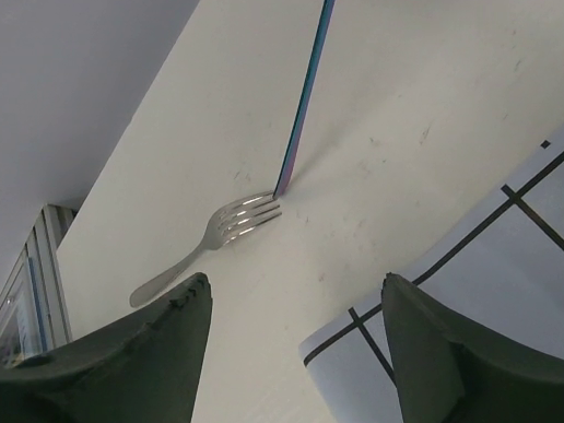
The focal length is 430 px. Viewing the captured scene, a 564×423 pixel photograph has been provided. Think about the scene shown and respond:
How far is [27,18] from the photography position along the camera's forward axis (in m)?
0.381

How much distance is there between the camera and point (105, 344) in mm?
85

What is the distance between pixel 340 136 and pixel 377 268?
0.244 feet

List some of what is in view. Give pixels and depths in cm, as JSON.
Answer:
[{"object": "plain steel fork", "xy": [207, 243], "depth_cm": 28.4}]

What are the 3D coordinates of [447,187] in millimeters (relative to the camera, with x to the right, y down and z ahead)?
(71, -10, 180)

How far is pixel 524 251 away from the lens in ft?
0.502

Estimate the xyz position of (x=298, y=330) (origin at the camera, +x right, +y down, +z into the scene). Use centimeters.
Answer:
(0.9, 6.3, 22.1)

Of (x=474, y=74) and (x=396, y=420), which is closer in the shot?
(x=396, y=420)

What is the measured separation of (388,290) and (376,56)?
5.18 inches

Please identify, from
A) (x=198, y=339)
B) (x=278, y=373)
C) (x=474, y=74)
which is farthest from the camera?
(x=278, y=373)

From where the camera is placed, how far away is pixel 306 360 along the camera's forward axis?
0.614 ft

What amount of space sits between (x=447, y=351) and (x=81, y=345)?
7.4 cm

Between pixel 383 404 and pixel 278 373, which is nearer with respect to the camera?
pixel 383 404

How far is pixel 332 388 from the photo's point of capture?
0.582 ft

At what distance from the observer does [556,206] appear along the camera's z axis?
0.488 ft

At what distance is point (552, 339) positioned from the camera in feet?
0.462

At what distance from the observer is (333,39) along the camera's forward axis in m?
0.243

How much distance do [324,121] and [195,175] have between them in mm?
118
